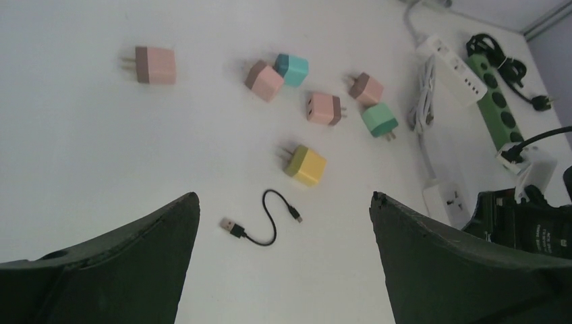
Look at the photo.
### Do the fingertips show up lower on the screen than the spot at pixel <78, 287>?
no

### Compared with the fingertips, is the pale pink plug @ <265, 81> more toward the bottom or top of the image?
top

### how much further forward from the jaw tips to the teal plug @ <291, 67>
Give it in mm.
around 285 mm

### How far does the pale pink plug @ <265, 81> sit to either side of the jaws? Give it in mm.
left: 28 mm

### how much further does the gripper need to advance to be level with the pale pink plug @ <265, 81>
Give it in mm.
around 255 mm

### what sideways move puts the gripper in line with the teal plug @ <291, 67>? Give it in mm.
right: 8 mm

